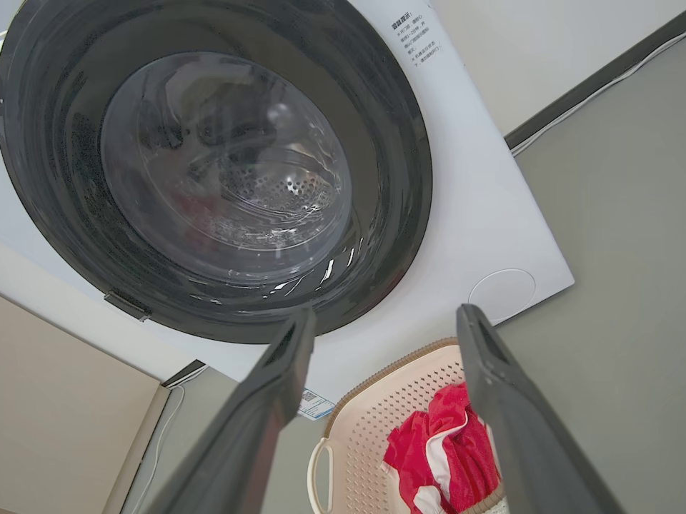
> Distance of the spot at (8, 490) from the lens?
The spot at (8, 490) appears at a camera distance of 116 cm.
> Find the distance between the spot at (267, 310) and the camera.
Judging by eye, the spot at (267, 310) is 56 cm from the camera.
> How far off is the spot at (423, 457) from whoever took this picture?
The spot at (423, 457) lies at roughly 51 cm from the camera.
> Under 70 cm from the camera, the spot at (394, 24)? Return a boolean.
True
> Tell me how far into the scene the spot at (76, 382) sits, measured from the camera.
The distance between the camera and the spot at (76, 382) comes out to 138 cm.
